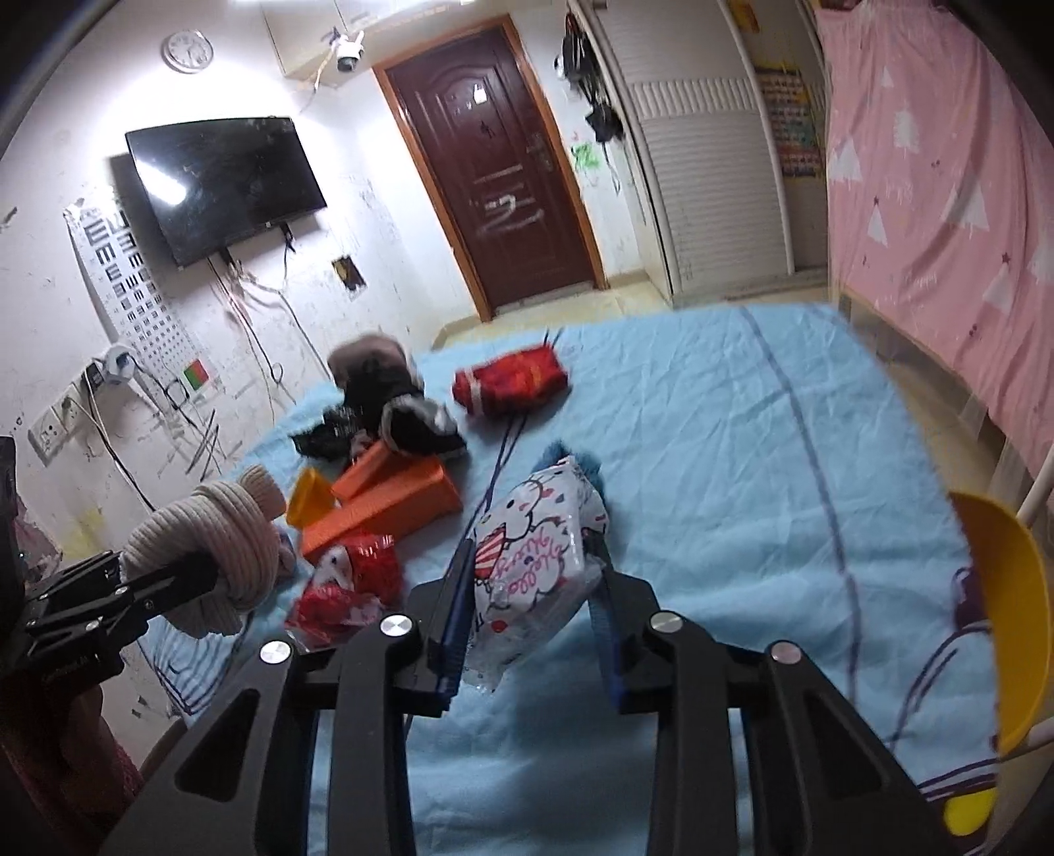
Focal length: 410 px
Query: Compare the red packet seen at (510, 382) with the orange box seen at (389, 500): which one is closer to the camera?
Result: the orange box
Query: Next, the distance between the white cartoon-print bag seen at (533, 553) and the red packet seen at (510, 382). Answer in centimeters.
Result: about 18.3 centimeters
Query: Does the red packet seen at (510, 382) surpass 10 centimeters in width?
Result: no
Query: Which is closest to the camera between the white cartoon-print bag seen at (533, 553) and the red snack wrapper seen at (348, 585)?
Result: the white cartoon-print bag
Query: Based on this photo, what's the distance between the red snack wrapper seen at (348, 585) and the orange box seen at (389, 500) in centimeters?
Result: about 5.4 centimeters
